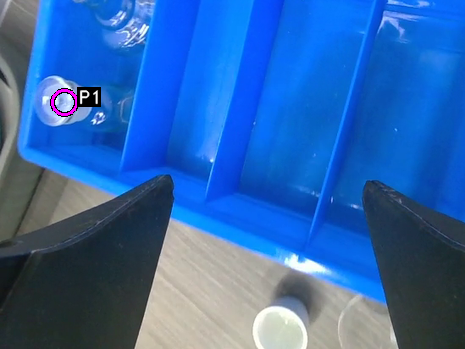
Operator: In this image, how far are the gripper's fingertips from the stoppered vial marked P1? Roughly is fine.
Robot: Around 19 centimetres to the stoppered vial marked P1.
